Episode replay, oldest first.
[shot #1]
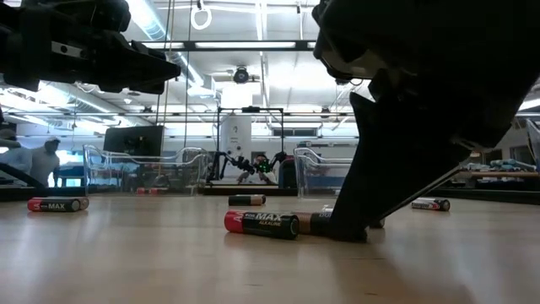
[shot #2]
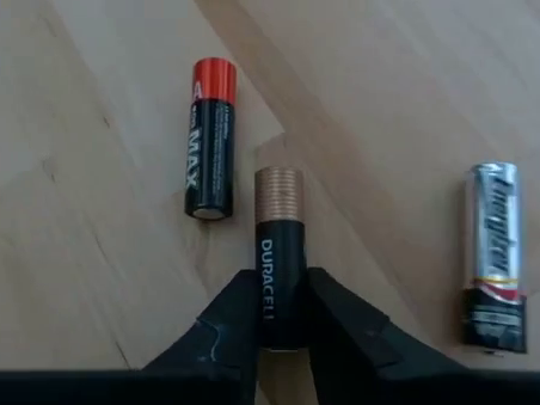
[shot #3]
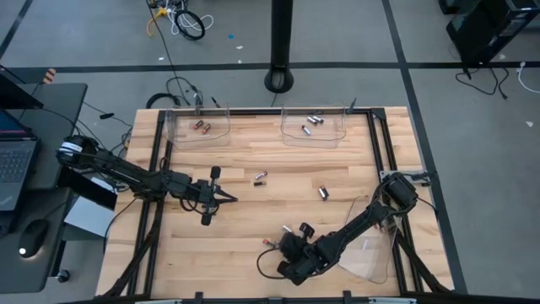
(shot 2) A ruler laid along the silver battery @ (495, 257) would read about 0.047 m.
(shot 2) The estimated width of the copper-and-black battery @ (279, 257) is 0.013 m.
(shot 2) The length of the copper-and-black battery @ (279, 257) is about 0.045 m.
